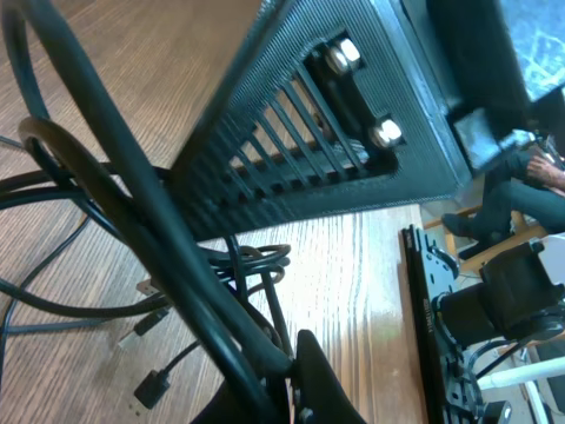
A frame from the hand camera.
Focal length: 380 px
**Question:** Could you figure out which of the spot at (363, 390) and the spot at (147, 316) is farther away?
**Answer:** spot at (363, 390)

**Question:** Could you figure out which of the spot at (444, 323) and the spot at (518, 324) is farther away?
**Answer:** spot at (444, 323)

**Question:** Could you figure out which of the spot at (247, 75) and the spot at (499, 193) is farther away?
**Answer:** spot at (499, 193)

